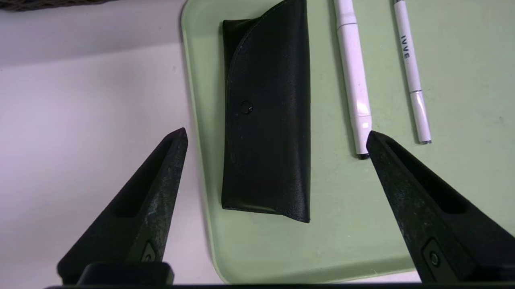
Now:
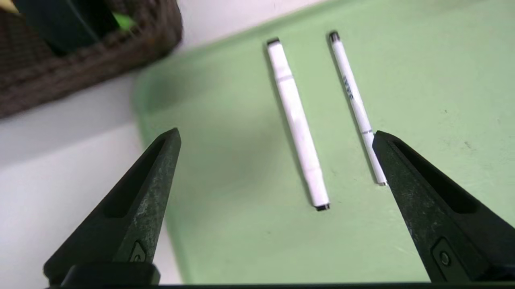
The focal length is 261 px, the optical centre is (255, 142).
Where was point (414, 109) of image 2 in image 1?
[459, 79]
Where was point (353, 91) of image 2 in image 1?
[410, 51]
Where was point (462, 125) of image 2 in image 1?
[498, 101]
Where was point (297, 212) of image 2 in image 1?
[338, 160]
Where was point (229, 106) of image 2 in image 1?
hidden
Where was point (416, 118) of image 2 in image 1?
[460, 88]
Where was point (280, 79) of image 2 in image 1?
[343, 25]
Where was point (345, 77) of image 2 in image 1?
[404, 36]
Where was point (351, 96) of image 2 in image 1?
[406, 55]
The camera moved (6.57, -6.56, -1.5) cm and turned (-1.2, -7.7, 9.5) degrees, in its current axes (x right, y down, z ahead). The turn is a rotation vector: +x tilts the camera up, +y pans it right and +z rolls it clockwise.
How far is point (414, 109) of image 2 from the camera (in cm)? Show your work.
Match in image 1: (459, 79)
Lens distortion: small
Without the rotation = (459, 79) rotated by (1.2, 7.7, -9.5) degrees = (508, 25)
Parallax in x = 508 - 414 = 94 px
Pixels from centre = 508 - 255 = 253 px
Depth = (focal length * move right - pixels from centre * move ahead) / parallax = (261 * 6.57 - 253 * (-1.5)) / 94 = (1714.77 - (-379.5)) / 94 = 2094.27 / 94 = 22.3 cm
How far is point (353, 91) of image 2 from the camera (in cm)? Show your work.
Match in image 1: (410, 51)
Lens distortion: small
Without the rotation = (410, 51) rotated by (1.2, 7.7, -9.5) degrees = (443, 6)
Parallax in x = 443 - 353 = 90 px
Pixels from centre = 443 - 255 = 188 px
Depth = (focal length * move right - pixels from centre * move ahead) / parallax = (261 * 6.57 - 188 * (-1.5)) / 90 = (1714.77 - (-282)) / 90 = 1996.77 / 90 = 22.2 cm
